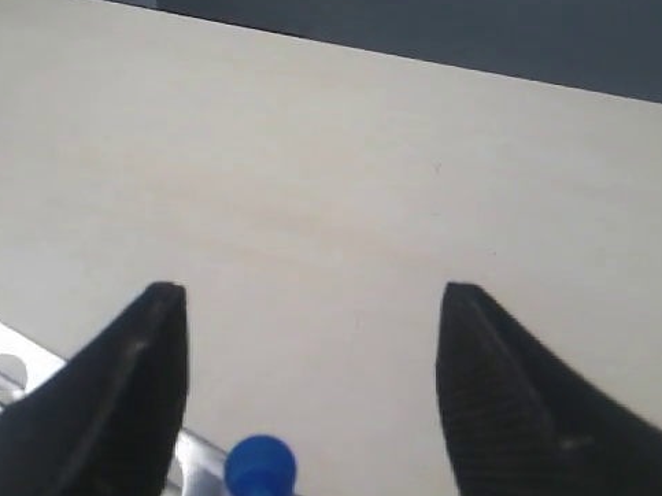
**Are my fingertips within 2.3 inches of the blue cap at <261, 466>?**
yes

